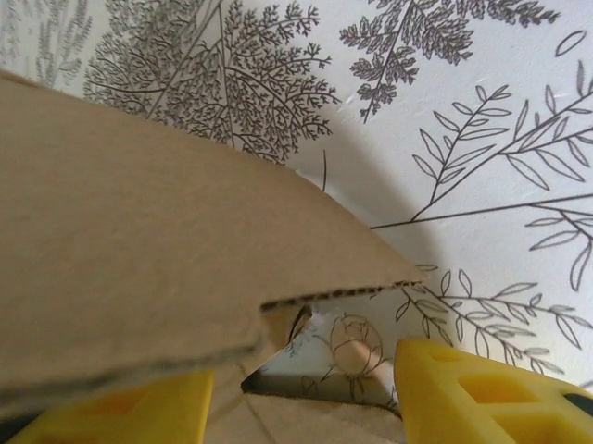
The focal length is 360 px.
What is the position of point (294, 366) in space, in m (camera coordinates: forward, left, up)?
(0.115, 0.002, -0.046)

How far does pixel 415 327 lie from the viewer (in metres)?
0.091

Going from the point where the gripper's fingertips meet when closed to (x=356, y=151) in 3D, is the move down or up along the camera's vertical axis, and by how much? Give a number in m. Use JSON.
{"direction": "up", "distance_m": 0.053}

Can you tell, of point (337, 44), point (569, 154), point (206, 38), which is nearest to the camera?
point (569, 154)

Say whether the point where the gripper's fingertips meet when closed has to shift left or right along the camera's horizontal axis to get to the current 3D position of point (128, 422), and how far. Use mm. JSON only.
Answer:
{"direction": "left", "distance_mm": 29}

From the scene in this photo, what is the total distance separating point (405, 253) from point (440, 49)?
1.83 inches

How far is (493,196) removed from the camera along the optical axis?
7.6 cm

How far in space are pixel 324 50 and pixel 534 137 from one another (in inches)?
2.04

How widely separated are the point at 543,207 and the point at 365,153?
4.0 centimetres

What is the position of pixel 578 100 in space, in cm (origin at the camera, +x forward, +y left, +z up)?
(6.6, -5.1, 2.2)

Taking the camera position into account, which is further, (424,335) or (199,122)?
(199,122)

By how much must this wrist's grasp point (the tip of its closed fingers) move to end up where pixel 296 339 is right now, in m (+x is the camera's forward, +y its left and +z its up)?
(0.019, 0.002, -0.001)

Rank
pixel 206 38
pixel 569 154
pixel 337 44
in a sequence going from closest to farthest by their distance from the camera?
pixel 569 154 → pixel 337 44 → pixel 206 38

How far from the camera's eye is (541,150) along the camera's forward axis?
2.76 inches

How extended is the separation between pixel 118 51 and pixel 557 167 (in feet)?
0.474

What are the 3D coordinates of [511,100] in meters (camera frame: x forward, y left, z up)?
(0.071, -0.042, 0.024)

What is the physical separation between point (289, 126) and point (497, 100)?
5.1cm

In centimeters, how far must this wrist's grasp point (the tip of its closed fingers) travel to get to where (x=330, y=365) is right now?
1.8

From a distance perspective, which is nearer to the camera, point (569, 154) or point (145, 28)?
point (569, 154)

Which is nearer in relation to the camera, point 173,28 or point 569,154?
point 569,154

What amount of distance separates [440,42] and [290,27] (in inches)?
1.54

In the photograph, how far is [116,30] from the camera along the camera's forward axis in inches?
5.20

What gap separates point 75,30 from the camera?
0.146m

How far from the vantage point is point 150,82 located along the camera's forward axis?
12.7 cm

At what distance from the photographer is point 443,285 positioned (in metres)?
0.085

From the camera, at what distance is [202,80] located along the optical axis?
0.114 m

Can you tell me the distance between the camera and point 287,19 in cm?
9.4
